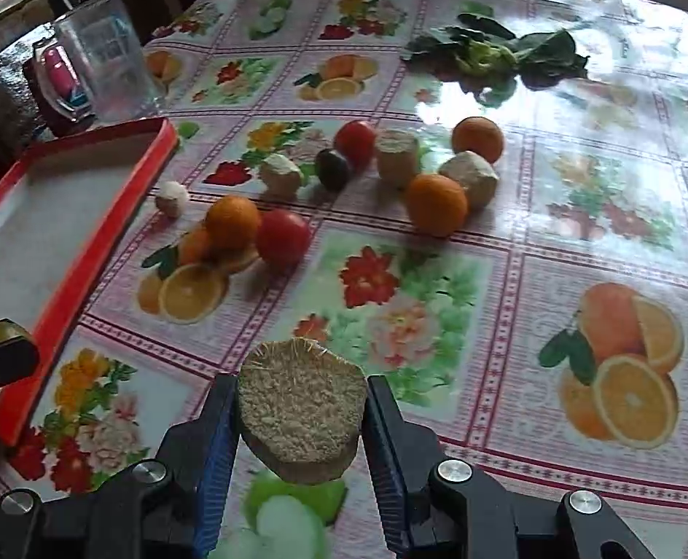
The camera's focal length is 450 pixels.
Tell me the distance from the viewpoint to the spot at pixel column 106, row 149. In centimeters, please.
39.1 cm
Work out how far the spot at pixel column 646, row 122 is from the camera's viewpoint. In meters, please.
0.293 m
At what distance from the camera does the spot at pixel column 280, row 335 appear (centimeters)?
22.7 cm
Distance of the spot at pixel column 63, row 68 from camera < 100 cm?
Yes
